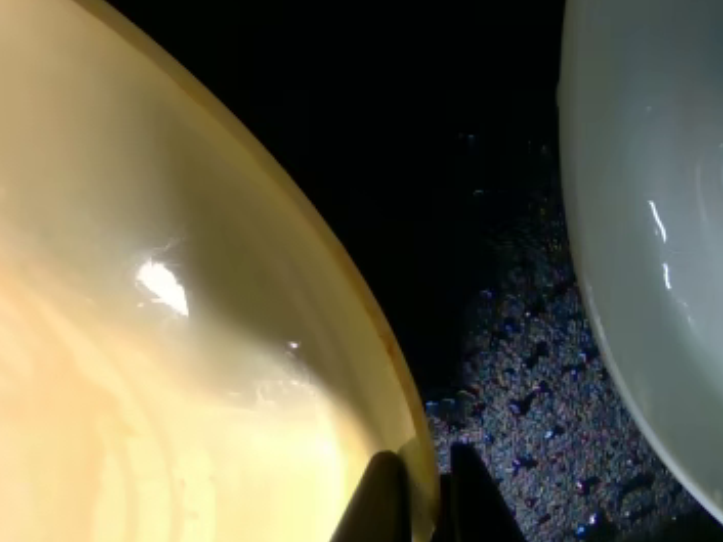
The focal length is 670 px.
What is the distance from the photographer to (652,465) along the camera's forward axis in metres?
0.109

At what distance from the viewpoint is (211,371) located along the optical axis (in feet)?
0.306

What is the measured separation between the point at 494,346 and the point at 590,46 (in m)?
0.044

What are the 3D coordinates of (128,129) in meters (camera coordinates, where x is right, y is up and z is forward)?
(-0.027, 0.017, 0.079)

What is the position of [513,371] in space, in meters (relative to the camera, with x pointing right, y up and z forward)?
(0.023, -0.015, 0.100)

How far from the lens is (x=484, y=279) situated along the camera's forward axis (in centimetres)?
9.3

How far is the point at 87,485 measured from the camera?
10.6 cm

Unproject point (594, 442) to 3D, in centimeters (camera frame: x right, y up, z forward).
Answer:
(3.8, -2.8, 10.6)

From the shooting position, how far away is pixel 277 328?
89mm

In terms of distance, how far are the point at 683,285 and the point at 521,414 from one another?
32mm

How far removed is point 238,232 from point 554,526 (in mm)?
77

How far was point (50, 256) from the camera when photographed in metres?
0.088

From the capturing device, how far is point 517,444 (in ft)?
0.350

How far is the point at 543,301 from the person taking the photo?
3.73 inches

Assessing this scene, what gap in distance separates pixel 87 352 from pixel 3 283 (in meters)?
0.014

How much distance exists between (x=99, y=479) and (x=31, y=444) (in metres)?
0.011

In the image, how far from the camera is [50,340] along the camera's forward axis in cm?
9.5

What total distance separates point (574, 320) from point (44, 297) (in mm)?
74
